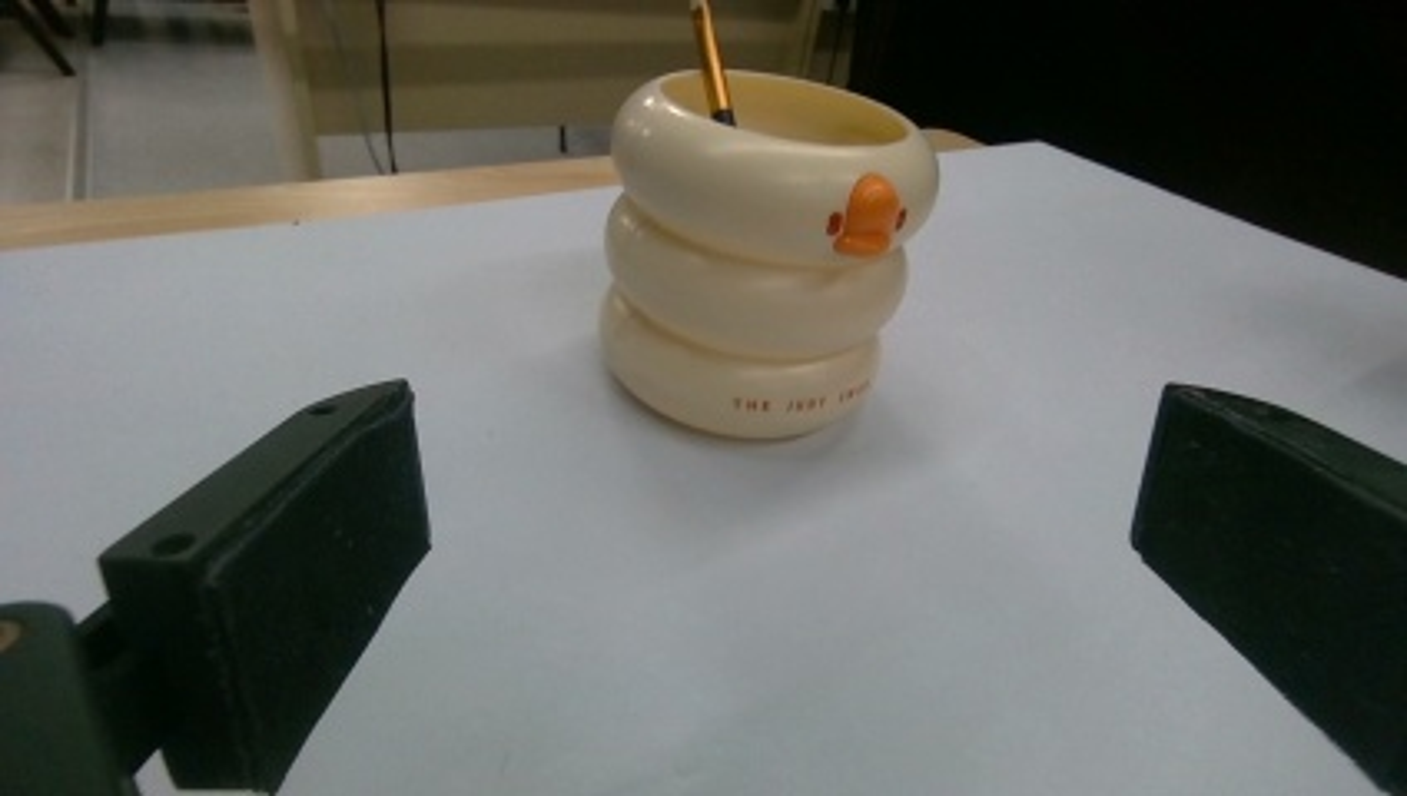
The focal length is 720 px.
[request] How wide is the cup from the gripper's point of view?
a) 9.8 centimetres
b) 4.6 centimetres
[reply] a)
